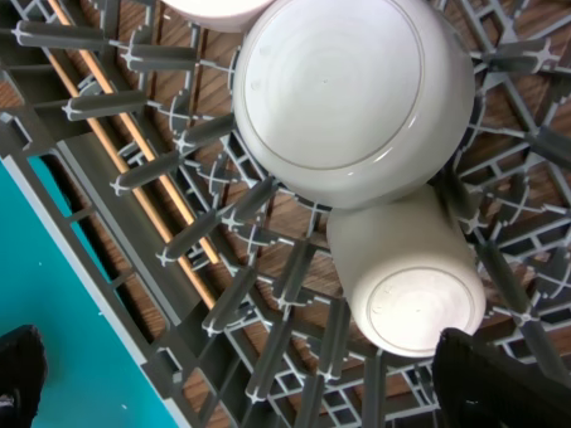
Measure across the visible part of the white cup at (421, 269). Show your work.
Actual span: about 5.8 cm
Edges: (344, 295), (470, 253)
Span in the image = sqrt((470 - 344)^2 + (295 - 253)^2) = 133 px
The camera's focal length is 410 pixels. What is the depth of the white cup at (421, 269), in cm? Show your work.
Distance = focal length * actual span / span in the image = 410 * 5.8 / 133 = 17.9 cm
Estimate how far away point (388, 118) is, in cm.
16.2
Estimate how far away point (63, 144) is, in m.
0.290
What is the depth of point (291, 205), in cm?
30.3
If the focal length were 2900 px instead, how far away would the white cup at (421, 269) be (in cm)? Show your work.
Distance = focal length * actual span / span in the image = 2900 * 5.8 / 133 = 126.5 cm
